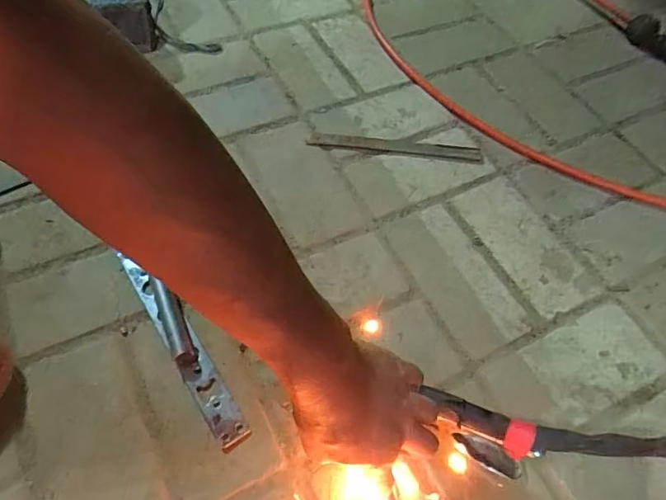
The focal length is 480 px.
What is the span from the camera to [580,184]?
626 mm

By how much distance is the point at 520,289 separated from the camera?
1.758 ft

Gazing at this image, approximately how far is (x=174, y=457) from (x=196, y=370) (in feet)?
0.26

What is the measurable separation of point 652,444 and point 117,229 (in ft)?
1.43

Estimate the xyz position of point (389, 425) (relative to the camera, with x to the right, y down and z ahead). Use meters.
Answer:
(0.038, 0.119, 0.324)

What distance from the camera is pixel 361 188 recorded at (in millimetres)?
598

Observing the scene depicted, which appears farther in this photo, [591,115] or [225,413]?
[591,115]

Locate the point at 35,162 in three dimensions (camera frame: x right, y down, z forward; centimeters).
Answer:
(-12.6, -3.7, 20.2)

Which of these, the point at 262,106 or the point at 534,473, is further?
the point at 262,106

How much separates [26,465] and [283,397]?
0.22 meters

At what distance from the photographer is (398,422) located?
1.088ft

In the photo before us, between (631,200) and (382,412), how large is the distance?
1.602 feet

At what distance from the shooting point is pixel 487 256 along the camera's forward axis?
0.56 m

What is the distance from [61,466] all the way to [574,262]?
56.4 cm

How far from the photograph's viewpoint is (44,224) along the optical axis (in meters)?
0.54

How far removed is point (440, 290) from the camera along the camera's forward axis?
0.53 meters

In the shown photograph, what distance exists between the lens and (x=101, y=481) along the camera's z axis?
1.330 ft

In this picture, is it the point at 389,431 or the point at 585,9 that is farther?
the point at 585,9

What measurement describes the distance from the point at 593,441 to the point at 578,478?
75 millimetres

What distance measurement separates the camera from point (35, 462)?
1.349ft

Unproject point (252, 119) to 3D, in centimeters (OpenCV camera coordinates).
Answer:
(-11.1, -18.0, 65.8)

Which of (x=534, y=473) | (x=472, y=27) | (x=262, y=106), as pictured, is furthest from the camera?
(x=472, y=27)

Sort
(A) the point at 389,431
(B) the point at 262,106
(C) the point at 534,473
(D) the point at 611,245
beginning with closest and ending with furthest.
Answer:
1. (A) the point at 389,431
2. (C) the point at 534,473
3. (D) the point at 611,245
4. (B) the point at 262,106
